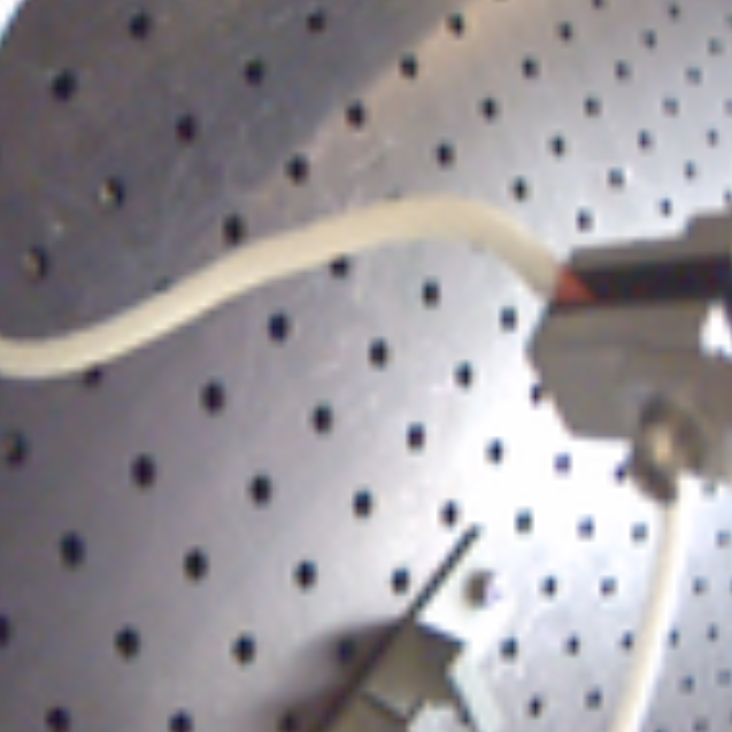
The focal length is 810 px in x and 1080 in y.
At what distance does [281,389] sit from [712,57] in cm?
24.6

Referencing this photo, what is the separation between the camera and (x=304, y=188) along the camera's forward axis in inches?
9.10

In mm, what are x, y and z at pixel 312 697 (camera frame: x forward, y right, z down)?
(239, -17, 76)

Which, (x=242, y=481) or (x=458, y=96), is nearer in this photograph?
(x=242, y=481)

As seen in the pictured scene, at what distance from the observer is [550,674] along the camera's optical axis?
29.7 centimetres

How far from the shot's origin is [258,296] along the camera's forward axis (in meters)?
0.225

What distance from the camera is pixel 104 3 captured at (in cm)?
19.6

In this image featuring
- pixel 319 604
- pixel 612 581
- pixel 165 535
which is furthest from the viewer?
pixel 612 581

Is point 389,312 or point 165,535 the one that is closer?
point 165,535

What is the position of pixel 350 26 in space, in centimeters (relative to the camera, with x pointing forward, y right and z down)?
(23.7, -0.5, -7.7)

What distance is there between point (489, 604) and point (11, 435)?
0.520 feet

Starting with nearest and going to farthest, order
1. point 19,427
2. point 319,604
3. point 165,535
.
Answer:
1. point 19,427
2. point 165,535
3. point 319,604

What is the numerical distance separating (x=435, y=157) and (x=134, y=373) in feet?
0.380

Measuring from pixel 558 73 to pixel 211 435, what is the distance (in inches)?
6.42

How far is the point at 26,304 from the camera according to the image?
0.621 feet

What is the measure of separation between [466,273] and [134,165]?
0.114 metres

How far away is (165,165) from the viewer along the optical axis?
0.208 m

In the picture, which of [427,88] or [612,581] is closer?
[427,88]

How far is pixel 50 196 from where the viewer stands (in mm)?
191

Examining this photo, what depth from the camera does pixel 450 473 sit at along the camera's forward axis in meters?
0.266

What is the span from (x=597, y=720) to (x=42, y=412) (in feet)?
0.778

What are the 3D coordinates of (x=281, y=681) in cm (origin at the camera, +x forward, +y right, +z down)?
(23.3, -2.5, 7.0)

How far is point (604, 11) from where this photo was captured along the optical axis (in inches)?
11.84
